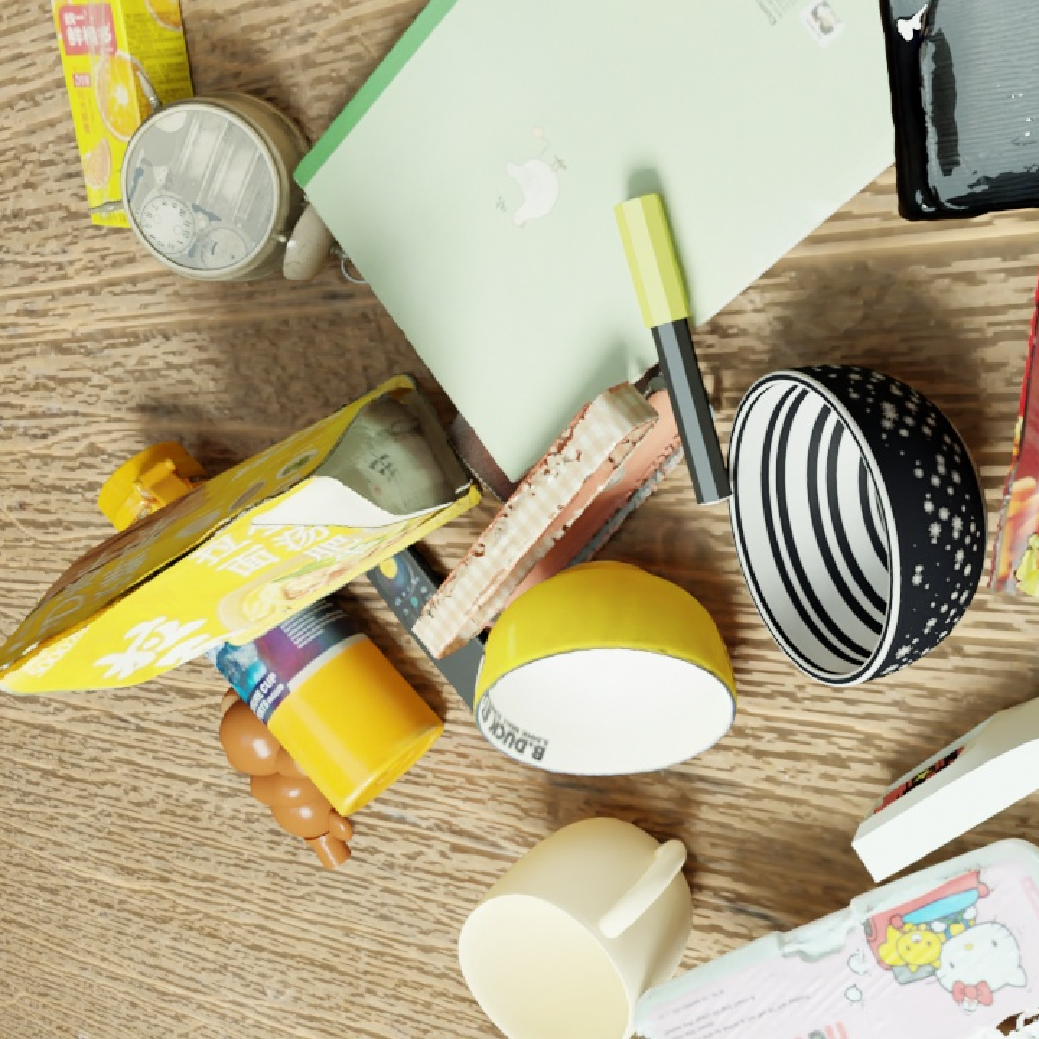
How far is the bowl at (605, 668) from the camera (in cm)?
60.5
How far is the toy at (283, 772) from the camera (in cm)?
81.6
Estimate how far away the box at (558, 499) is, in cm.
60.5
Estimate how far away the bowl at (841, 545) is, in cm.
50.3
